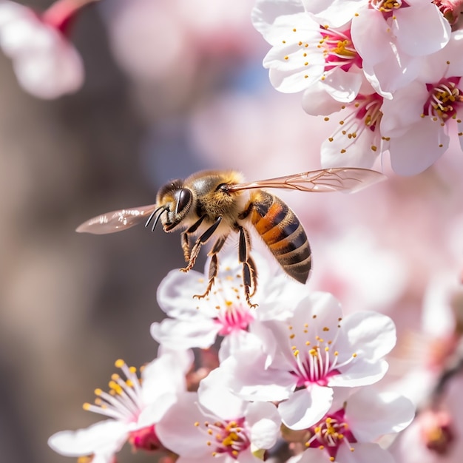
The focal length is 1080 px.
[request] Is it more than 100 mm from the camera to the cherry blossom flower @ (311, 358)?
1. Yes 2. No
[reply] 2. No
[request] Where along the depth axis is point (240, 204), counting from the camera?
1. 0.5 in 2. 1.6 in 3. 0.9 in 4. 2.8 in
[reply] 4. 2.8 in
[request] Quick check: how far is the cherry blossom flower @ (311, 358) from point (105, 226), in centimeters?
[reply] 1.7 cm
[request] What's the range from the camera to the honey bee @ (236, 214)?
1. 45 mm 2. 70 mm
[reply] 2. 70 mm
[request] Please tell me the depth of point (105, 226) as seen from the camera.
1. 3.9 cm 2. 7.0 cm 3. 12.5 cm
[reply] 2. 7.0 cm
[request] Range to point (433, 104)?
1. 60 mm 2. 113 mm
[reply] 1. 60 mm
